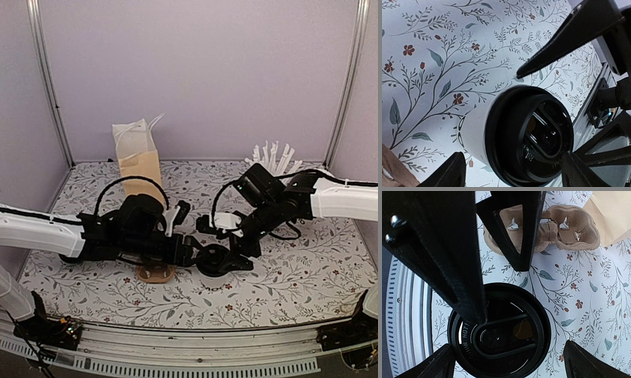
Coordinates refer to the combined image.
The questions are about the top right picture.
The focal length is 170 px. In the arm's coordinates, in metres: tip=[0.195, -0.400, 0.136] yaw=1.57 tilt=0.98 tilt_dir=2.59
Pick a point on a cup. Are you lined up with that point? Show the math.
Cup: at (527, 143)
Going straight down, the gripper lands at: (506, 159)
Error right in the image ≈ 0.014 m
Error up in the image ≈ 0.011 m
Image right, in the arm's axes = (cos(yaw), sin(yaw)) = (cos(1.57), sin(1.57)) = (0.001, 1.000)
Image up, in the arm's axes = (-sin(yaw), cos(yaw)) = (-1.000, 0.001)
Move = error right × image right + error up × image up = 0.014 × (0.001, 1.000) + 0.011 × (-1.000, 0.001) = (-0.011, 0.014) m
New position = tip + move = (0.195, -0.400) + (-0.011, 0.014) = (0.184, -0.386) m
Length of the move = √((-0.011)² + 0.014²) = 0.018 m
Lined up (within 0.02 m)? 0.018 < 0.02, so yes
